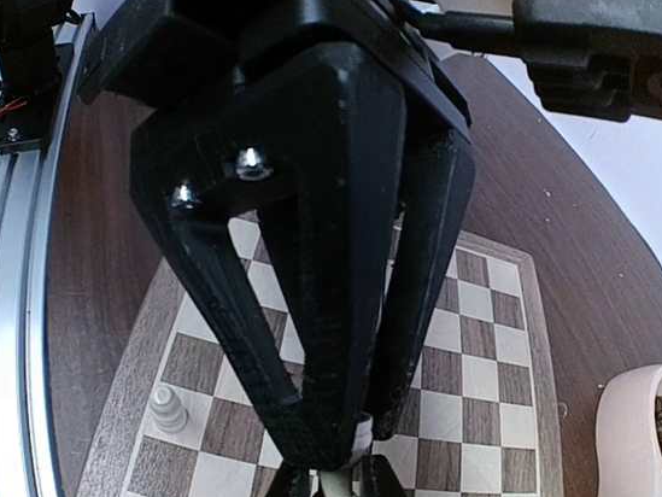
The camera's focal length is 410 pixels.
For this photo, is the surface at (542, 474) or the surface at (617, 311) closer to the camera? Answer in JSON.
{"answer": "surface at (542, 474)"}
Depth reading at the surface at (402, 264)? Report lengths in cm. No need to be exact. Answer in JSON.
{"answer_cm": 9}
Where along the depth axis is the surface at (628, 288), counting from the camera? Report lengths in cm. No need to be exact. Answer in JSON.
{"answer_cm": 40}
In this image, which is closer: the surface at (78, 302) or the surface at (457, 122)? Answer in JSON.
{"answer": "surface at (457, 122)"}
need distance the surface at (402, 264) to the surface at (628, 288)
Report lengths in cm. No need to be exact. Answer in JSON.
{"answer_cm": 46}
